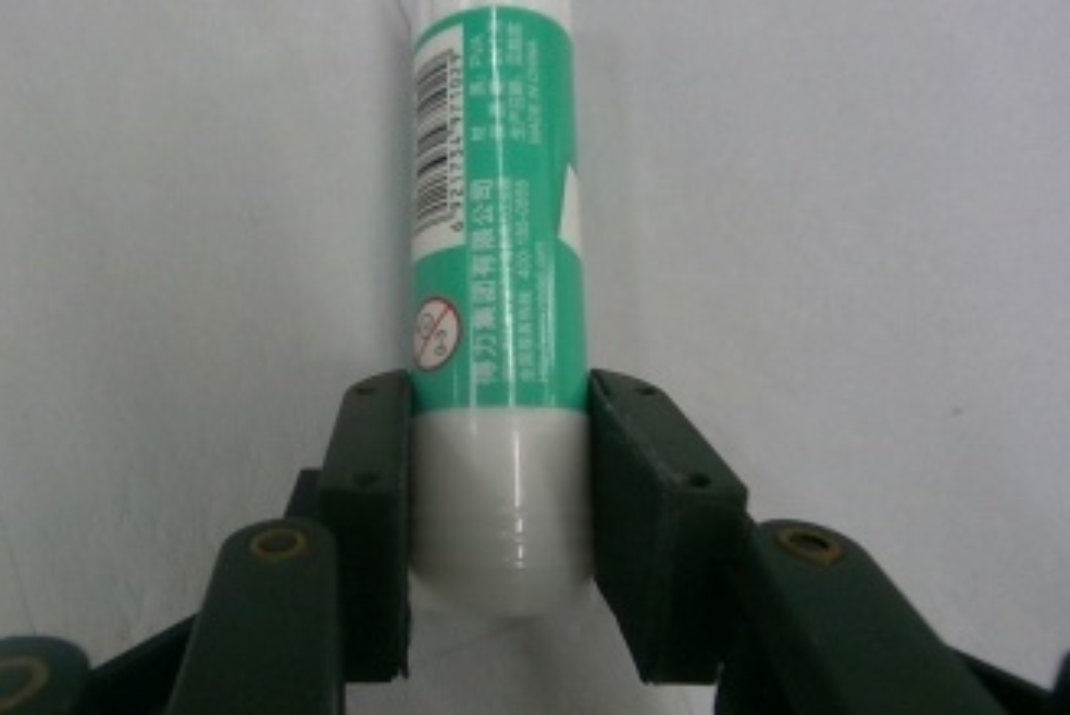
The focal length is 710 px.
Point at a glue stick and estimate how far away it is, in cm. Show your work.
Location: (500, 432)
Edges: (415, 308), (582, 308)
Size in pixels = 582 − 415 = 167 px
Actual size ≈ 1.9 cm
Distance = focal length × actual size ÷ size in pixels = 710 × 1.9 ÷ 167 = 8.1 cm
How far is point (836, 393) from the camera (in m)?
0.12
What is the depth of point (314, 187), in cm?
12.1
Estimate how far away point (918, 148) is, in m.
0.12
